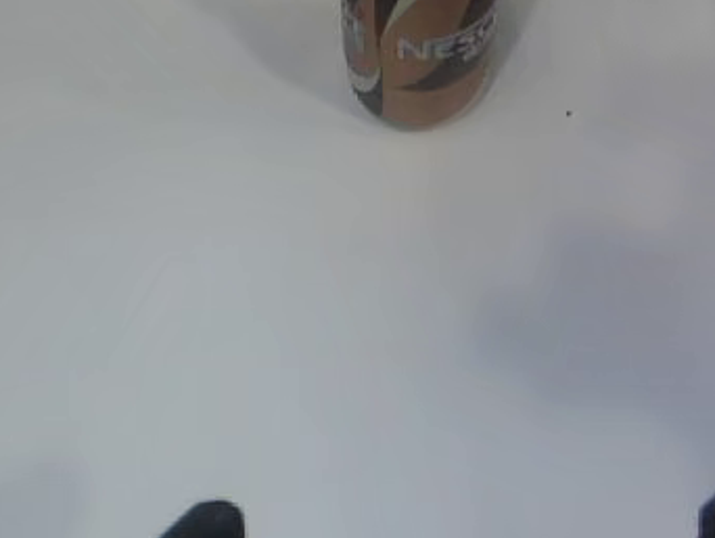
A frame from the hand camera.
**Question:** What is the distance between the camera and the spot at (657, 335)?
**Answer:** 38.4 cm

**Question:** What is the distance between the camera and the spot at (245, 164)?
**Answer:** 41.1 cm

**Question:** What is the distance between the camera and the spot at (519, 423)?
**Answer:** 37.4 cm

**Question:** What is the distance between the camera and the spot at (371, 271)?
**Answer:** 39.5 cm

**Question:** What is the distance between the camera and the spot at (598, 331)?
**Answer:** 38.5 cm

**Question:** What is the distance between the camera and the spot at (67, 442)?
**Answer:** 37.7 cm

